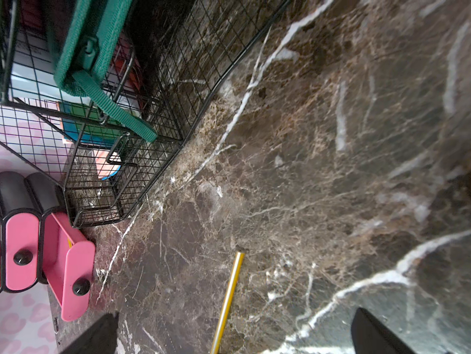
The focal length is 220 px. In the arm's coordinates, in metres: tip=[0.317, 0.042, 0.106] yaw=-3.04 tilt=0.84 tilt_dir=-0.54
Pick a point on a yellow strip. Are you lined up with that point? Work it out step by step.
Yellow strip: pixel (239, 254)
Where the gripper would land if lowered straight down: (315, 274)
Offset right in the picture ≈ -0.070 m
Offset up in the picture ≈ 0.002 m
Picture right, in the arm's axes = (cos(yaw), sin(yaw)) = (cos(-3.04), sin(-3.04)) = (-0.995, -0.101)
Picture up, in the arm's axes = (-sin(yaw), cos(yaw)) = (0.101, -0.995)
Move = offset right · picture right + offset up · picture up = -0.070 · (-0.995, -0.101) + 0.002 · (0.101, -0.995) = (0.070, 0.005) m
Goal = tip + move = (0.317, 0.042) + (0.070, 0.005) = (0.387, 0.047) m
Distance to move = √(0.070² + 0.005²) = 0.070 m
Lined up (within 0.02 m)? 0.070 ≥ 0.02, so no
